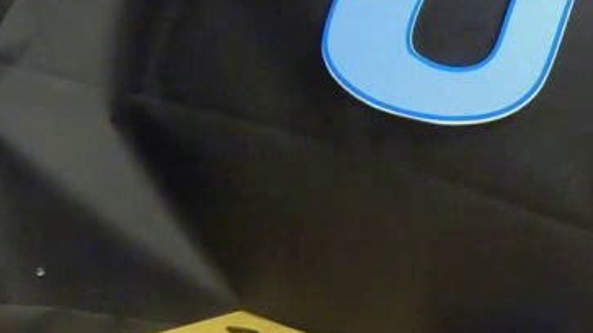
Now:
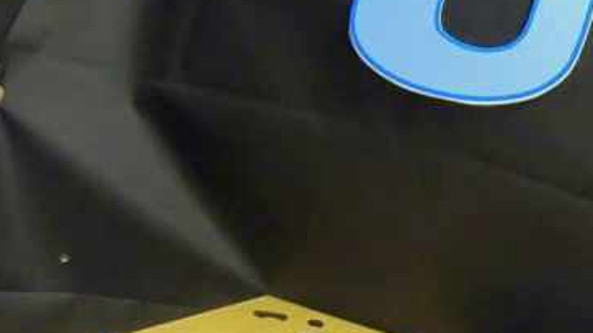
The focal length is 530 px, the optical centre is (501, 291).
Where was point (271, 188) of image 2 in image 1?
[244, 205]
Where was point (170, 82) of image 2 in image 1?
[146, 97]
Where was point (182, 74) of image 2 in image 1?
[158, 89]
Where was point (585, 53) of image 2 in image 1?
[554, 72]
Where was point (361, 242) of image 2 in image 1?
[332, 259]
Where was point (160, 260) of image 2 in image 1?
[135, 274]
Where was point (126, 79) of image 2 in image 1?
[104, 93]
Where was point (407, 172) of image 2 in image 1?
[377, 190]
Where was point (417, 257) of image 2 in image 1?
[386, 274]
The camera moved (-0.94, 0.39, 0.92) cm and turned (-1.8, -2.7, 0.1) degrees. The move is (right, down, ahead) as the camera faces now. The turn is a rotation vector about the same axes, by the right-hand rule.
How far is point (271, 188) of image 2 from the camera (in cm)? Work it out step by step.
Match in image 1: (244, 205)
Lens distortion: too large to triangulate
Depth: about 67.4 cm
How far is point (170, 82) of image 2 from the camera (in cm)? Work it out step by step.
Match in image 1: (146, 97)
Lens distortion: too large to triangulate
Depth: about 57.5 cm
